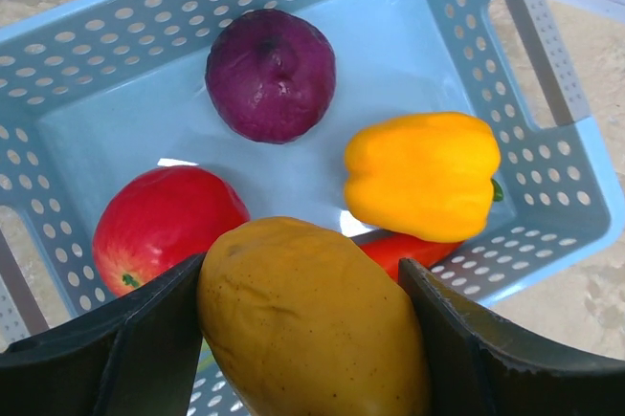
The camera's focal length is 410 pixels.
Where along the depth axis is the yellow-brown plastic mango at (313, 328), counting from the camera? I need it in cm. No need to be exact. Approx. 9 cm
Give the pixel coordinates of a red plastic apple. (165, 228)
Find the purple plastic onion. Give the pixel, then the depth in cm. (270, 75), 21 cm
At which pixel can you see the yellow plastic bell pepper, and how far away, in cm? (423, 175), 22 cm
